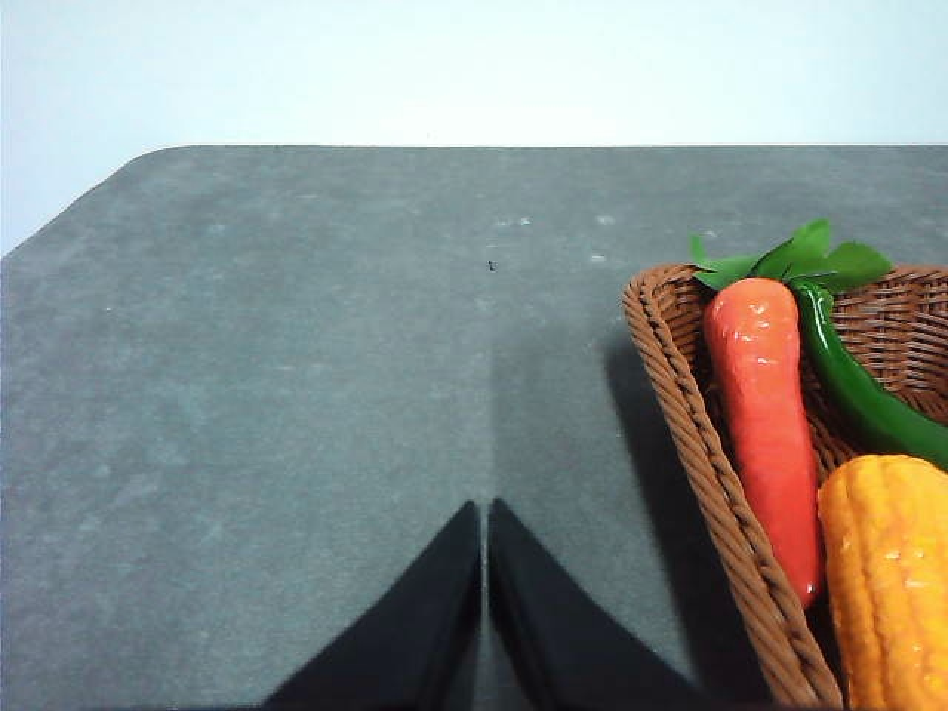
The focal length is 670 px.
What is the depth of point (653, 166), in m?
0.675
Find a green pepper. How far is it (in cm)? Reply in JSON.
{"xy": [886, 425], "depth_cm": 28.2}
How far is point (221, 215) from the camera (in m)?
0.554
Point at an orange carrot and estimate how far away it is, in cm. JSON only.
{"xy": [751, 332], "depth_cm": 28.4}
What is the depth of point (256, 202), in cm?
58.3
